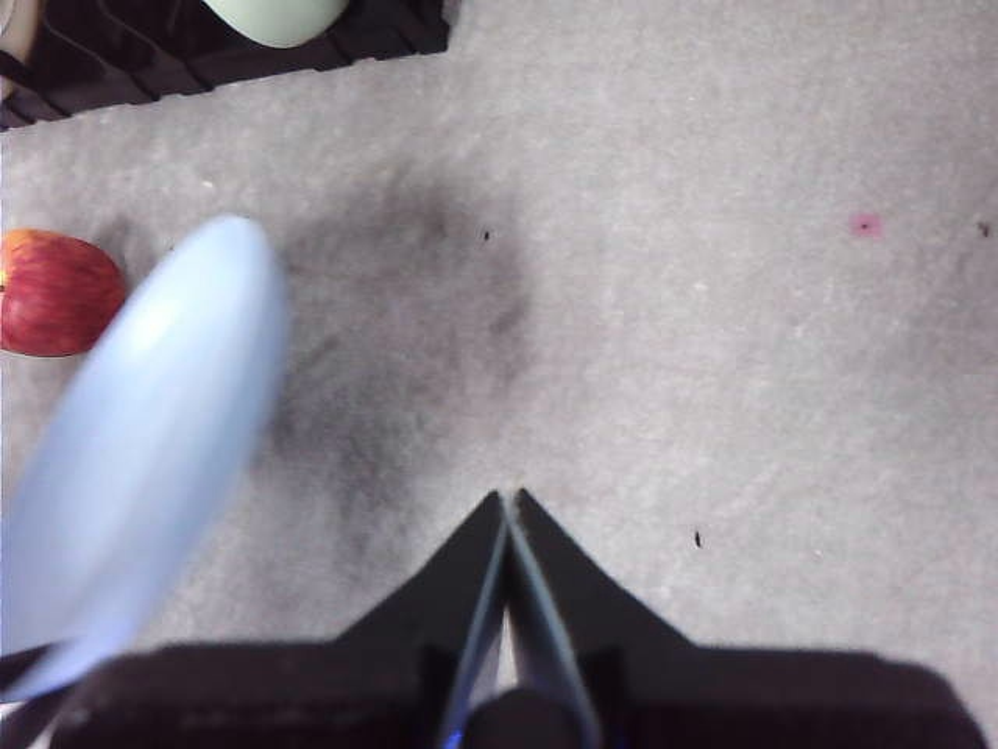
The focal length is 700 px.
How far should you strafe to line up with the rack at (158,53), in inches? 8.0 in left
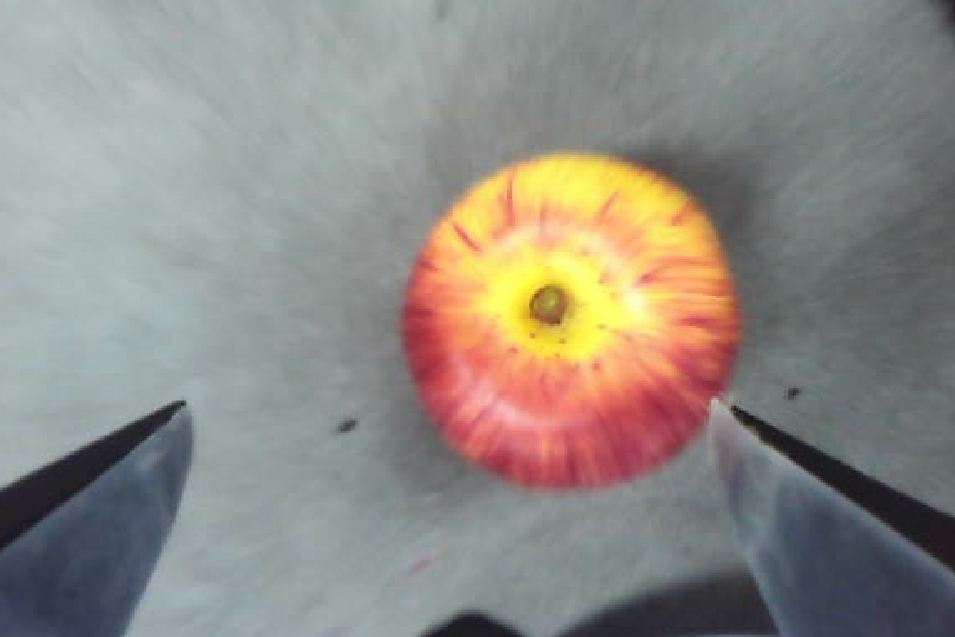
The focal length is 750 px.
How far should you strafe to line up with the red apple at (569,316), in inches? 0.8 in right
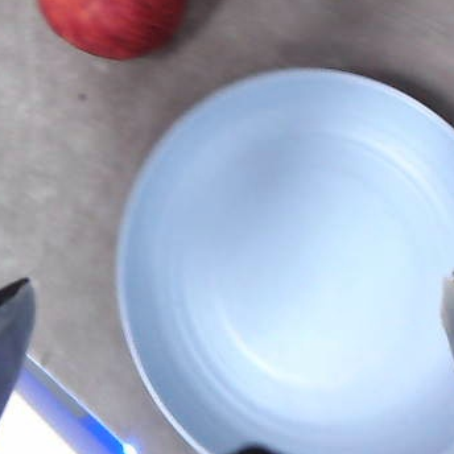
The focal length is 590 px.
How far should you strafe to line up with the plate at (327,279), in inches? 1.7 in right
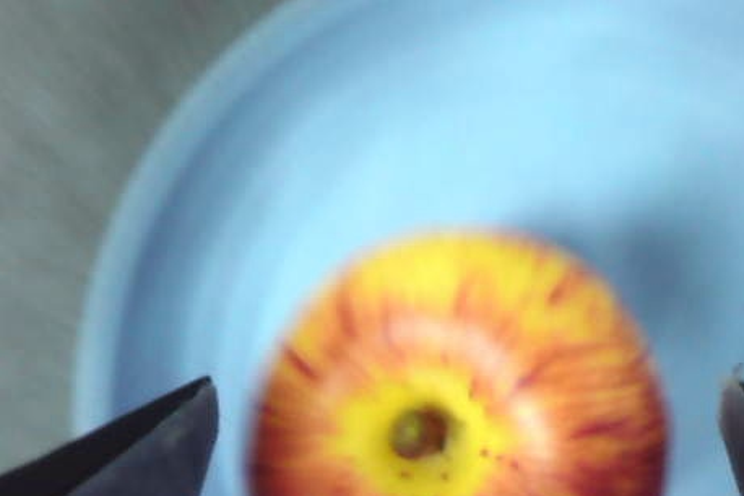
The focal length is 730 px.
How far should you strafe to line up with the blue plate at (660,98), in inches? 1.8 in right
